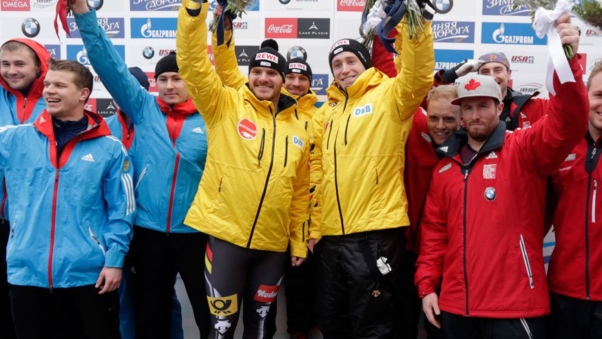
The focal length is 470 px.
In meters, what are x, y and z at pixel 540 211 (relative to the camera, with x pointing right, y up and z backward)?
(1.13, -0.19, -2.17)

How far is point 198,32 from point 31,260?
1457mm

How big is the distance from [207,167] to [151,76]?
1.62 m

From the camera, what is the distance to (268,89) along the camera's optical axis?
8.75 feet

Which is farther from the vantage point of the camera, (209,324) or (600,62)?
(209,324)

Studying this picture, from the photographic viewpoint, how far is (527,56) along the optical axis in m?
3.53

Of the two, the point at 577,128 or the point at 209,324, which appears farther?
the point at 209,324

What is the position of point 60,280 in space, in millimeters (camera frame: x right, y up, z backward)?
(-1239, -569, -2516)

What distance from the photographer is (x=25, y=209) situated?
2561 millimetres

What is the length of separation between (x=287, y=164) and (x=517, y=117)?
147cm

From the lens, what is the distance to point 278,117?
8.91ft

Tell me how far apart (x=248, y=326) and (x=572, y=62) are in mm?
2152

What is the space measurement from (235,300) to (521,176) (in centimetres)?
162

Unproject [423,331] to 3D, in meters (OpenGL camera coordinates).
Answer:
(0.94, -1.24, -3.62)

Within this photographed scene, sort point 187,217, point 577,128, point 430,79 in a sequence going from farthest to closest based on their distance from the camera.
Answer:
1. point 187,217
2. point 430,79
3. point 577,128

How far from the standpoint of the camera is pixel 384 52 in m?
3.29

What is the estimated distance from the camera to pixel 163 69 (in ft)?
9.82

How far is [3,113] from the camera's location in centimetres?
296

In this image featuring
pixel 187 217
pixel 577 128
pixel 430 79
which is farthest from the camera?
pixel 187 217

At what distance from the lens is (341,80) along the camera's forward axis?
2.82 m

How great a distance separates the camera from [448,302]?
7.18 feet

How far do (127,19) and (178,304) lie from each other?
2302 mm

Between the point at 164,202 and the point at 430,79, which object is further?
the point at 164,202
